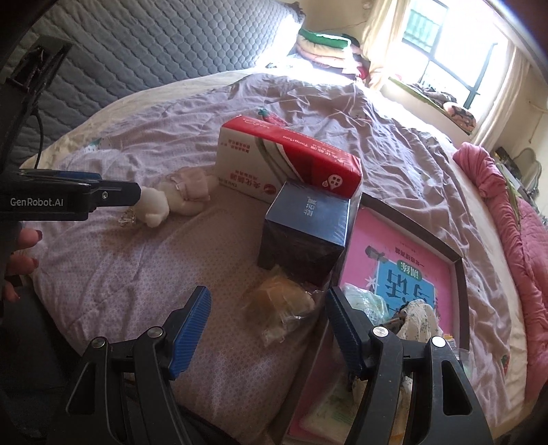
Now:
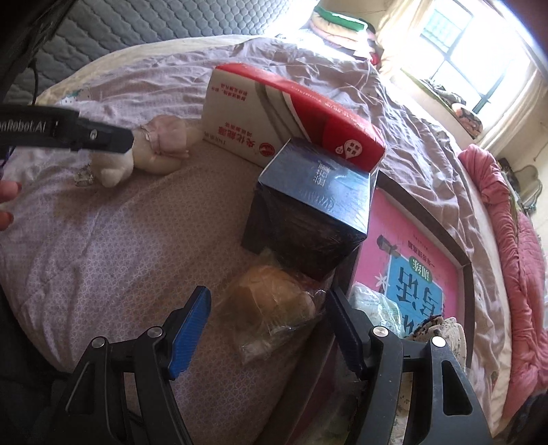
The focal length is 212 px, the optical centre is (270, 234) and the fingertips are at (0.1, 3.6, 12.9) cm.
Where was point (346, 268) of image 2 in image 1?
[336, 273]
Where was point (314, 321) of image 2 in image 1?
[315, 314]
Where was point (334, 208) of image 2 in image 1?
[321, 231]
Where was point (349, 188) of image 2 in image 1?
[333, 214]
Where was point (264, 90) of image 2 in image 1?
[262, 142]
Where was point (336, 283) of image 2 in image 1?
[332, 286]
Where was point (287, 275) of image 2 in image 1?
[292, 282]
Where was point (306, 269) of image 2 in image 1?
[306, 277]
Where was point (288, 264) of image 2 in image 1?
[292, 274]
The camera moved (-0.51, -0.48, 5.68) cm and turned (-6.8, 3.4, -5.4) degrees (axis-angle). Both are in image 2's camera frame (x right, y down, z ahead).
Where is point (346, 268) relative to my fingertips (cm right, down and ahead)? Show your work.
In image 1: (336, 273)
Lens distortion: small
With the camera's turn undone = (336, 273) rotated by (6.8, -3.4, 5.4) degrees = (319, 252)
Parallax in x = 319 − 346 = -27 px
Pixels from centre = 319 − 270 = 49 px
Depth = (focal length × move right − pixels from centre × move ahead) / parallax = (212 × (-0.51) − 49 × 5.68) / (-27) = (-108.12 − 278.32) / (-27) = -386.44 / (-27) = 14.3 cm
Right of the camera ≈ 5.5 cm
Down from the camera ≈ 2.4 cm
From the fingertips = (right, down, depth) − fingertips = (5.5, 2.4, 14.3) − (0.1, 3.6, 12.9) = (5.4, -1.2, 1.4) cm
Would closing now pinch that exact spot? no
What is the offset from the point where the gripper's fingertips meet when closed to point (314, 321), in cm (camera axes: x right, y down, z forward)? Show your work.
In image 1: (315, 314)
Lens distortion: small
With the camera's turn undone = (315, 314) rotated by (6.8, -3.4, 5.4) degrees = (294, 289)
Parallax in y = 289 − 321 = -32 px
Pixels from centre = 289 − 234 = 55 px
Depth = (focal length × move down − pixels from centre × move ahead) / parallax = (212 × (-0.48) − 55 × 5.68) / (-32) = (-101.76 − 312.4) / (-32) = -414.16 / (-32) = 12.9 cm
Right of the camera ≈ 2.9 cm
Down from the camera ≈ 5.7 cm
From the fingertips = (right, down, depth) − fingertips = (2.9, 5.7, 12.9) − (0.1, 3.6, 12.9) = (2.8, 2.1, 0.0) cm
Would closing now pinch that exact spot? no
